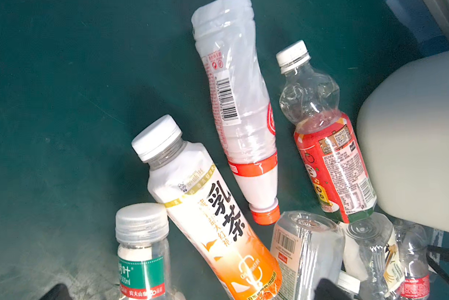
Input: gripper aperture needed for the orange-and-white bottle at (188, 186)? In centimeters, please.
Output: ~5.1 centimeters
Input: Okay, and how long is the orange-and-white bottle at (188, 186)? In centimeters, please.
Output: ~18.6 centimeters
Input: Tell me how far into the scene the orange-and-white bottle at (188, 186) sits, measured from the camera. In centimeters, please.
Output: ~19.2 centimeters
